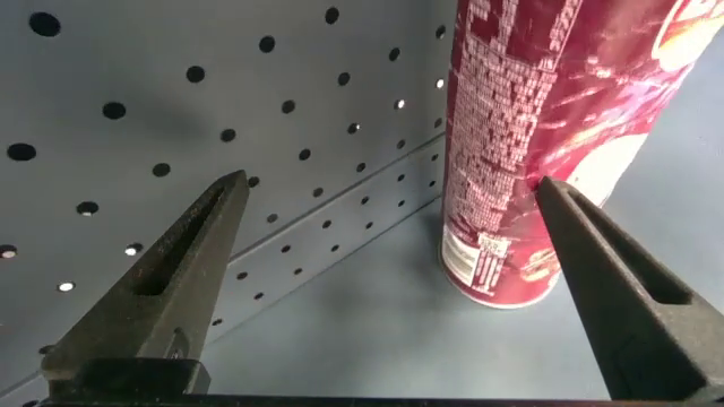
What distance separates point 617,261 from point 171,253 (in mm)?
108

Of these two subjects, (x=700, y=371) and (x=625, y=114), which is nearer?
(x=700, y=371)

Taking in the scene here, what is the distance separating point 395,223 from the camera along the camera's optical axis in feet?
0.758

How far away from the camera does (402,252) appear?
22.3 centimetres

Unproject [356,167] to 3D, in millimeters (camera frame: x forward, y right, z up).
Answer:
(179, -2, 19)

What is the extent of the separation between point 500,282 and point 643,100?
0.096 metres

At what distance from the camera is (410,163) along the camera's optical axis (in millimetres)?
200

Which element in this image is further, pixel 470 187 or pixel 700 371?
pixel 470 187

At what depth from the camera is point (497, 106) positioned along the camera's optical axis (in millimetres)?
115

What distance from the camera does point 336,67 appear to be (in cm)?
13.5

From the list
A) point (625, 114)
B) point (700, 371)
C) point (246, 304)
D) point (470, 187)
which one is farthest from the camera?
point (246, 304)

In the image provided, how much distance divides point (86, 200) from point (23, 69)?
0.137 ft

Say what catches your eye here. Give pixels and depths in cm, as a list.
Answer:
- back can (543, 147): 11.7 cm

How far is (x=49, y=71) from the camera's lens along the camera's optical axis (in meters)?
0.090

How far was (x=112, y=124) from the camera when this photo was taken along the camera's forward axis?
105 mm

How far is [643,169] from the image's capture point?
0.858 ft

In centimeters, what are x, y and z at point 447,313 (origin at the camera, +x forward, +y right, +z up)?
(20.0, 4.6, -5.7)
